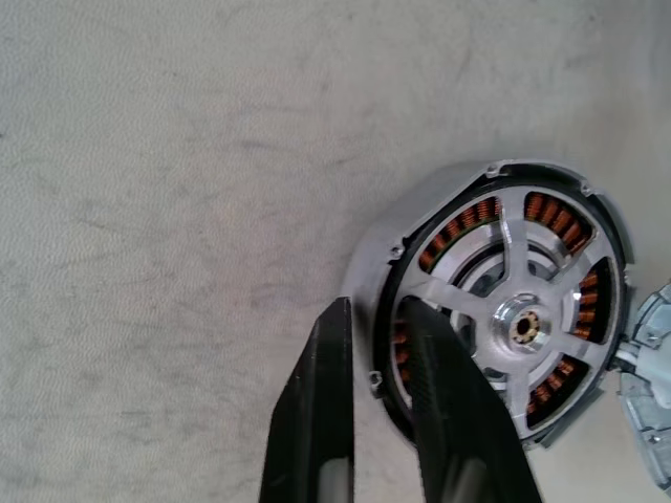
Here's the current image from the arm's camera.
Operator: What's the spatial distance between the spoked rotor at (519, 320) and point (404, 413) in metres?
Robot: 0.039 metres.
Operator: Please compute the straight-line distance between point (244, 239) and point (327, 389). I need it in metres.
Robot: 0.058 metres.
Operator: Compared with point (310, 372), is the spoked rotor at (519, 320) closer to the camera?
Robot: No.
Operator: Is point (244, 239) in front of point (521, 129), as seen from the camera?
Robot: Yes.
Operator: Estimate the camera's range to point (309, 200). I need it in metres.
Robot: 0.120 metres.
